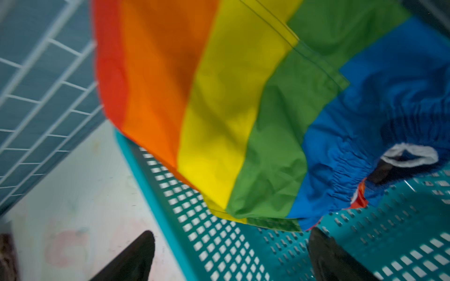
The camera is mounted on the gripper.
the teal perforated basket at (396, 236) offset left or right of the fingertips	19.0 cm right
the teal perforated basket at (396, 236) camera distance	17.7 cm
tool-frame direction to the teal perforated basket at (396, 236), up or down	down
